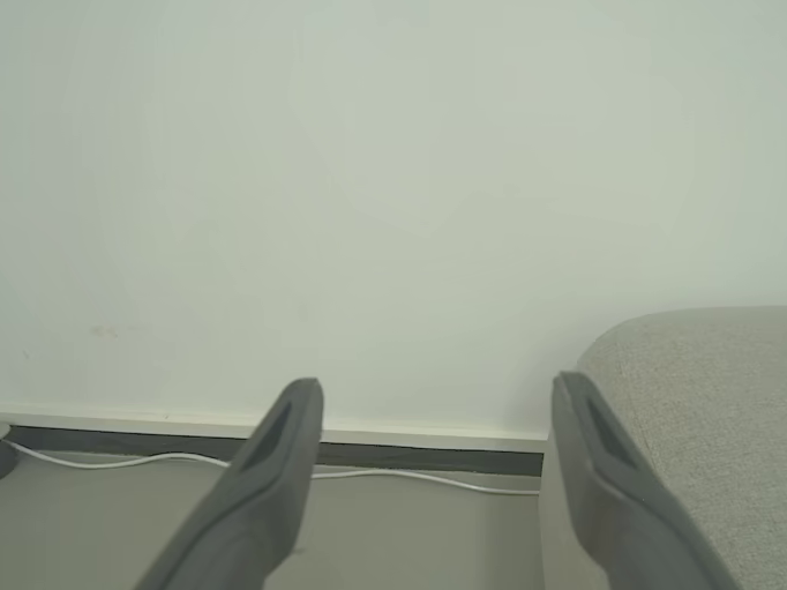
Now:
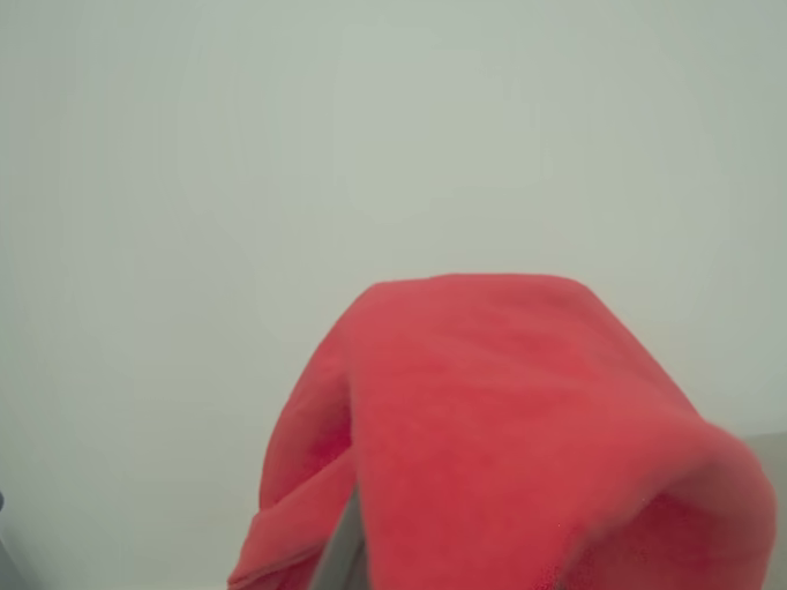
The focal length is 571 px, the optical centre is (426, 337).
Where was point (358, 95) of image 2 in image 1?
out of view
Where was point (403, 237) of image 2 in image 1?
[342, 15]
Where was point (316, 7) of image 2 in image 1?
out of view
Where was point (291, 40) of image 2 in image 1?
out of view
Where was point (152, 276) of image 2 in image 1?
[16, 21]
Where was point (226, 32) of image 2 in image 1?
out of view
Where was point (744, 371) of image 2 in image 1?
[699, 244]
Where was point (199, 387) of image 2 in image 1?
[77, 177]
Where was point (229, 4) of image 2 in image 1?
out of view
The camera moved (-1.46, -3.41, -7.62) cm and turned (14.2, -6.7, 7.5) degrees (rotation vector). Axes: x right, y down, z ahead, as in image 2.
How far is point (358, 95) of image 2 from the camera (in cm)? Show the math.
In image 1: out of view, so can't triangulate
Estimated depth ≈ 61.9 cm
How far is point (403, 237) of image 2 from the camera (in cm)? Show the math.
In image 1: (342, 15)
Lens distortion: small
With the camera's turn undone = (342, 15) rotated by (-14.2, 6.7, -7.5) degrees = (386, 192)
Parallax in y = 192 - 237 = -45 px
Pixels from centre = 192 - 337 = -145 px
Depth = (focal length · move down - pixels from centre · move ahead) / parallax = (571 · (-3.41) - (-145) · (-7.62)) / (-45) = (-1947.11 - 1104.9) / (-45) = -3052.01 / (-45) = 67.8 cm
